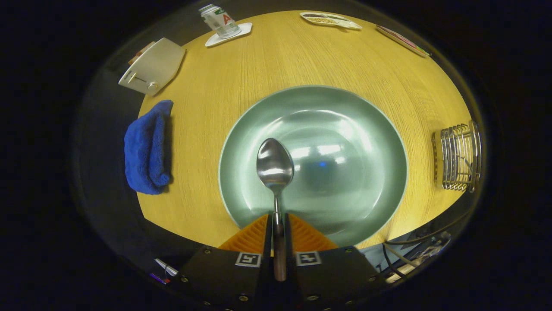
the depth at the spoon at (275, 166)? 13.8 cm
the depth at the plate at (371, 129)? 12.2 cm
the depth at the desk at (267, 65)? 16.9 cm
